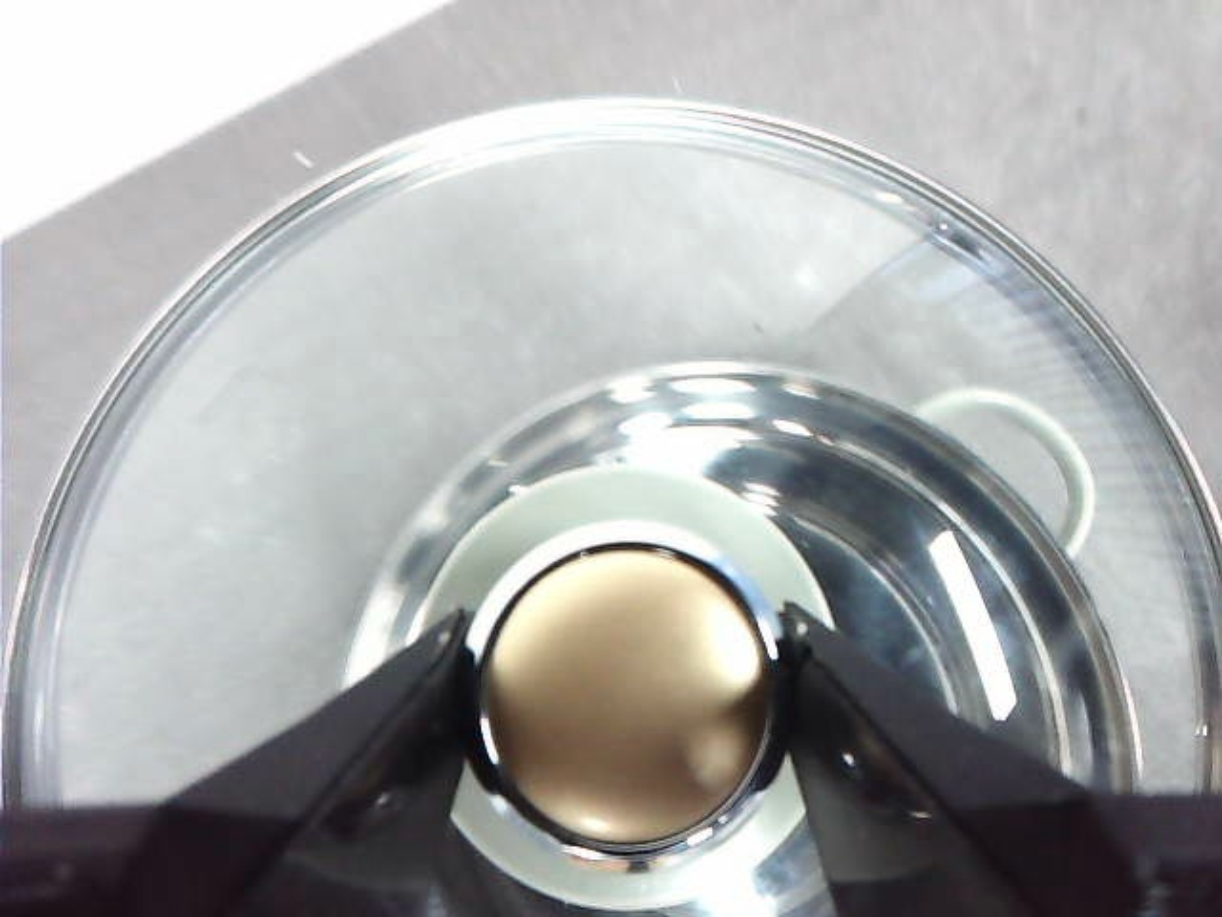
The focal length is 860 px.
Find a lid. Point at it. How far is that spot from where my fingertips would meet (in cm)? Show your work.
Where the fingertips would meet: pixel (624, 634), depth ≈ 13.3 cm
Lid: pixel (260, 501), depth ≈ 47.0 cm
Ahead = object depth − fingertip depth = 47.0 − 13.3 = 33.7 cm
Right of the fingertips ≈ -19.7 cm
Down from the fingertips ≈ -0.4 cm
Distance = √(ahead² + right² + down²) = √(33.7² + (-19.7)² + (-0.4)²) = 39.0 cm
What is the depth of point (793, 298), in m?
0.489
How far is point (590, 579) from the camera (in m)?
0.130
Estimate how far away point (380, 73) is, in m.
0.536
